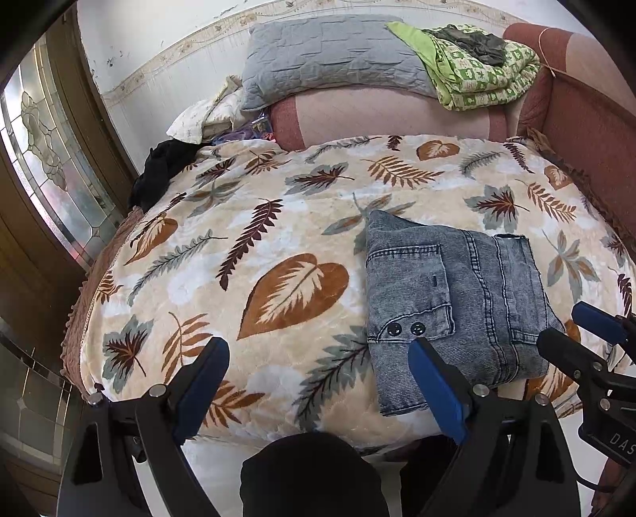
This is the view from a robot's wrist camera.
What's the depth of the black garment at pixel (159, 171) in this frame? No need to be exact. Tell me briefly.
Around 637 mm.
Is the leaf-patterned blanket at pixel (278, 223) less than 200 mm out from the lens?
No
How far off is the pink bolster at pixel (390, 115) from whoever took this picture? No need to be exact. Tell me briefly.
I'd say 593 mm.
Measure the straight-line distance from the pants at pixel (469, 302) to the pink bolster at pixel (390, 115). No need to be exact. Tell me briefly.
Looks like 635 mm.
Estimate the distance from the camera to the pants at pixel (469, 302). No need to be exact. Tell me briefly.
It's 205 mm away.
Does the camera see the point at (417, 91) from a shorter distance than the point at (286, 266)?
No
